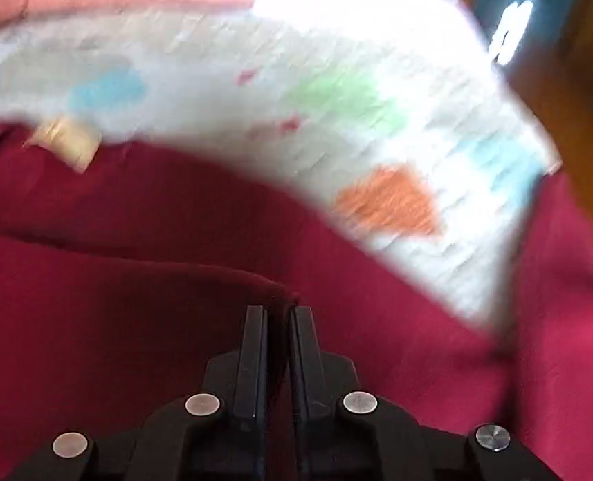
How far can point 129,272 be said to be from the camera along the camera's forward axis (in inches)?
6.08

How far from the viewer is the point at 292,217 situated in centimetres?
18.9

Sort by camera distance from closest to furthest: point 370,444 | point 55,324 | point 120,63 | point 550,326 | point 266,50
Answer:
1. point 370,444
2. point 55,324
3. point 550,326
4. point 120,63
5. point 266,50

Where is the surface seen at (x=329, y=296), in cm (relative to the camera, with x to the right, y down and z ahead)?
(1.3, 2.2, 16.6)

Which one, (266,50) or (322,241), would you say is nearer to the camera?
(322,241)

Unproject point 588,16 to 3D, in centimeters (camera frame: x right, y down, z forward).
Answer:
(183.8, -131.9, 191.3)

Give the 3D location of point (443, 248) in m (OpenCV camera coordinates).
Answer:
(0.077, 0.005, 0.216)

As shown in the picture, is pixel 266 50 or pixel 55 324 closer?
pixel 55 324

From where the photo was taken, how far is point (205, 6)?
385 millimetres

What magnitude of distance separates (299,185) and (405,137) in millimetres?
92

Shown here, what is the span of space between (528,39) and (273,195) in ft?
9.953

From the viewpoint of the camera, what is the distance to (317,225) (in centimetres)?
18.9

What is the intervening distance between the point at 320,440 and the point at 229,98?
0.821 feet

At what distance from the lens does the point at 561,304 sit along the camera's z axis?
0.169 m

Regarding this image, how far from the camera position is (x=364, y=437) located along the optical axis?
0.233 ft

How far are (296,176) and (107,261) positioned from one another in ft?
0.376

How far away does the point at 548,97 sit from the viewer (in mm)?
1780

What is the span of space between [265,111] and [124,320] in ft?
0.575

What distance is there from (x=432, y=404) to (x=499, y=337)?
5.4 centimetres

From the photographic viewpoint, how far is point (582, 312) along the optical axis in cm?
16.4

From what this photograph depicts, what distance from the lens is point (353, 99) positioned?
29.5 centimetres

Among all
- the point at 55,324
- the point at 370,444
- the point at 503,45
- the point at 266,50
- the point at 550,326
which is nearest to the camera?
the point at 370,444

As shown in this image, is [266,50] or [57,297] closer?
[57,297]
